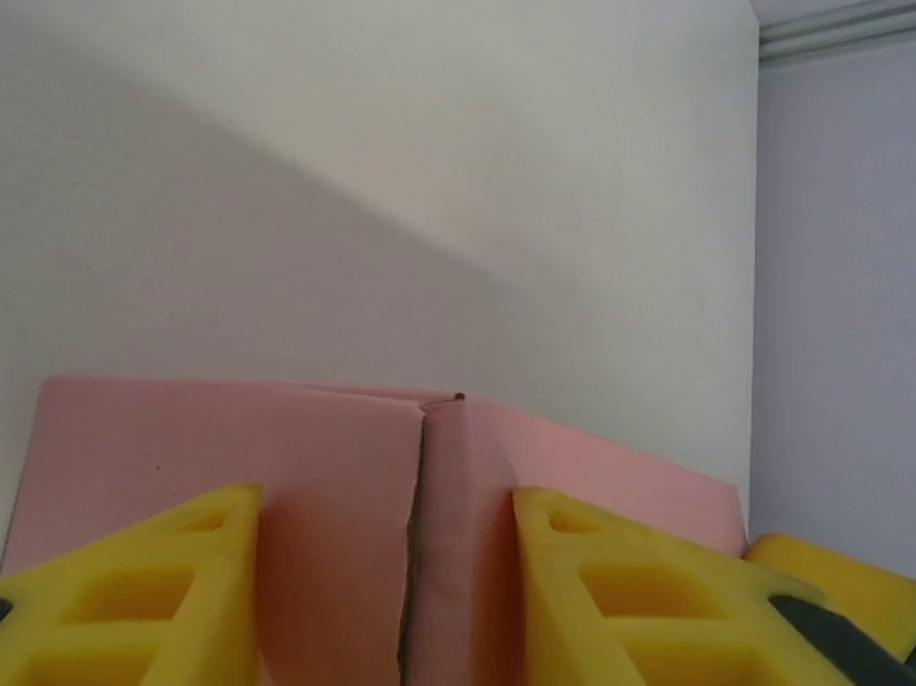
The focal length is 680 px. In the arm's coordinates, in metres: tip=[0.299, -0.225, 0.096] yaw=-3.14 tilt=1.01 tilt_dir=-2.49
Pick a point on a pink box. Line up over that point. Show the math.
Pink box: at (180, 453)
Spot straight below the gripper: (84, 449)
Offset right in the image ~ -0.011 m, ignoring height (the point only appears right of the landing spot because of the viewpoint)
Offset up in the image ~ 0.007 m
Image right, in the arm's axes = (cos(yaw), sin(yaw)) = (cos(-3.14), sin(-3.14)) = (-1.000, -0.002)
Image up, in the arm's axes = (-sin(yaw), cos(yaw)) = (0.002, -1.000)
Move = offset right * image right + offset up * image up = -0.011 * (-1.000, -0.002) + 0.007 * (0.002, -1.000) = (0.011, -0.007) m
New position = tip + move = (0.299, -0.225) + (0.011, -0.007) = (0.310, -0.232) m
Length of the move = sqrt(0.011**2 + (-0.007)**2) = 0.013 m
Already lined up (within 0.02 m)? 0.013 < 0.02, so yes
